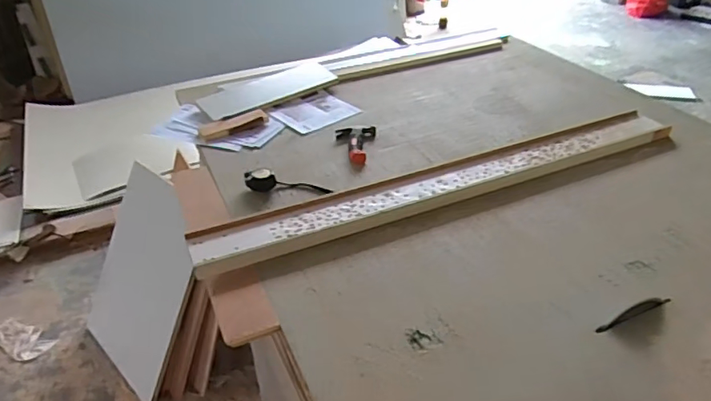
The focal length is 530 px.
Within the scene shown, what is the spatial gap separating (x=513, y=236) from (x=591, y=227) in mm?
163

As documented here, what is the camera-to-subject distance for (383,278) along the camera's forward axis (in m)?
0.94

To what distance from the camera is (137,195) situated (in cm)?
174.9

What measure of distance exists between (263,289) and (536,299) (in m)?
0.46

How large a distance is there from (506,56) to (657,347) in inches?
45.86

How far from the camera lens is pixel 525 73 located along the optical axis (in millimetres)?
1609

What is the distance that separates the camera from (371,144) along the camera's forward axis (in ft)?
4.33

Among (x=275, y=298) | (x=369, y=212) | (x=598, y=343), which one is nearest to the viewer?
(x=598, y=343)

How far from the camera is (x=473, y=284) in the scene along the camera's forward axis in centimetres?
91.7

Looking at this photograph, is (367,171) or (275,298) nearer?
(275,298)

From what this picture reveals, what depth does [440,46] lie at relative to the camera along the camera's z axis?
1893 mm

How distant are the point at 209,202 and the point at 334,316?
1.388 feet

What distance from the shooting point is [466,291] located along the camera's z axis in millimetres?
905

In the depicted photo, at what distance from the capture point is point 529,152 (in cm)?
124.3

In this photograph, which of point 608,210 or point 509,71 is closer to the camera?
point 608,210

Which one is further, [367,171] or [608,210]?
[367,171]

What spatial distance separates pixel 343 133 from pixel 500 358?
0.73 metres

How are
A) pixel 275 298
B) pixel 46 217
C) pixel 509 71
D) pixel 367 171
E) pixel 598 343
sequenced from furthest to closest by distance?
pixel 46 217
pixel 509 71
pixel 367 171
pixel 275 298
pixel 598 343

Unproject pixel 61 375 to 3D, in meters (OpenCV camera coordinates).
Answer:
(-0.956, 0.569, 1.738)

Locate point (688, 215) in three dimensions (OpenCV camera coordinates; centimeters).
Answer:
(65.7, 2.9, 105.3)

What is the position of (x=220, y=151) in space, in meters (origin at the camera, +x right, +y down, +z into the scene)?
(-0.332, -0.119, 1.315)

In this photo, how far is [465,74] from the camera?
64.48 inches

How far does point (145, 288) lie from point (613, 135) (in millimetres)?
1470
